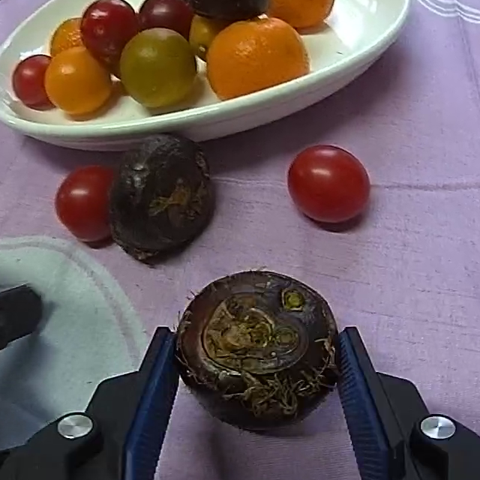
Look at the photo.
Input: With fake shallow focus locked on the nearest part of the scene, which of the red tomato at (328, 181) or the round dark fruit at (257, 340) would look softer?
Output: the red tomato
Input: Suppose a radar at the camera lens pinged once. Would the echo off the red tomato at (328, 181) arrive before the echo off the round dark fruit at (257, 340)?
Output: no
Input: If a loop walks image rows from top to bottom, which of the red tomato at (328, 181) or the round dark fruit at (257, 340) does it hit last?
Output: the round dark fruit
